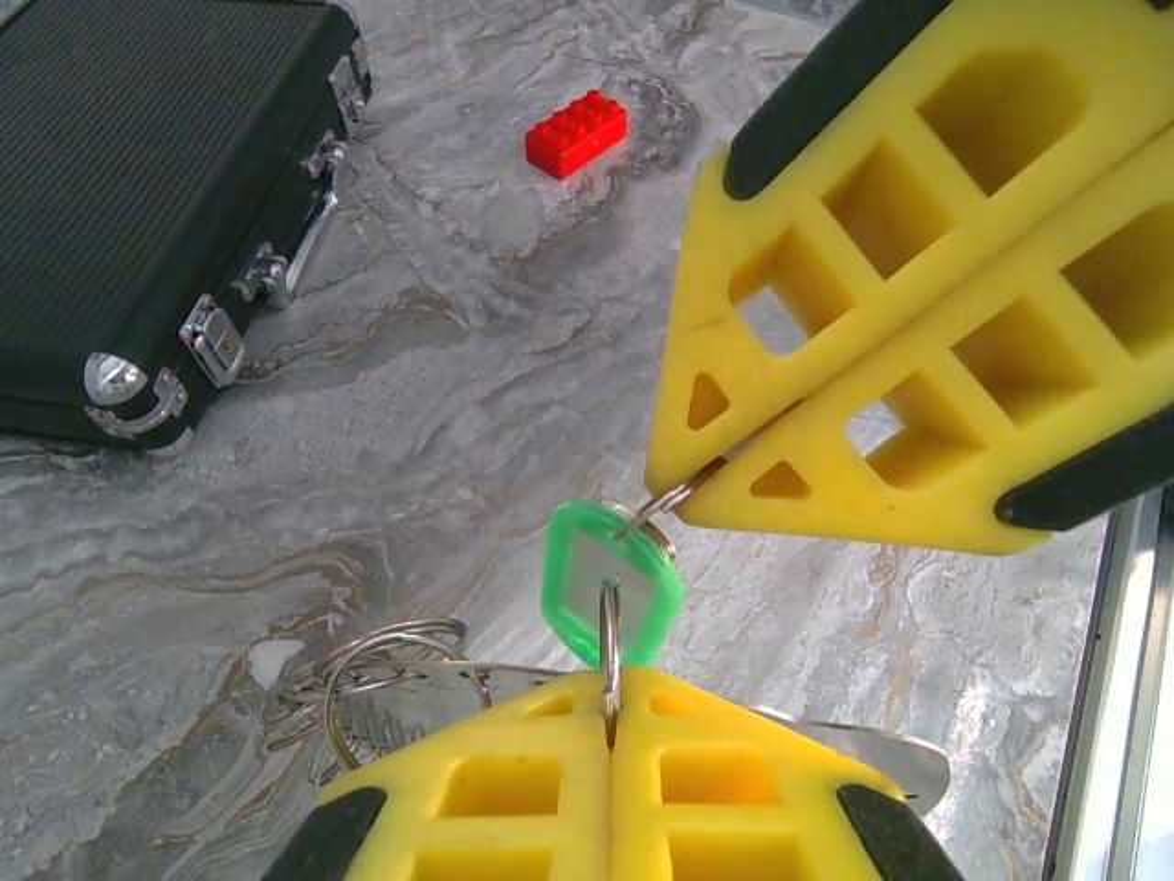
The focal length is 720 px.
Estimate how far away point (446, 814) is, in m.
0.063
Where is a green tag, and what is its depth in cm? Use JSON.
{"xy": [584, 551], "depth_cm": 10.9}
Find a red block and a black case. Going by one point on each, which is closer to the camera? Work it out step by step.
Red block: pixel (589, 127), depth ≈ 45.1 cm
Black case: pixel (173, 129), depth ≈ 36.3 cm
Depths: 36.3 < 45.1
Closer to the camera: black case
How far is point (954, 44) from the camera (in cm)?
6.1
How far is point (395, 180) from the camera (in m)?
0.449
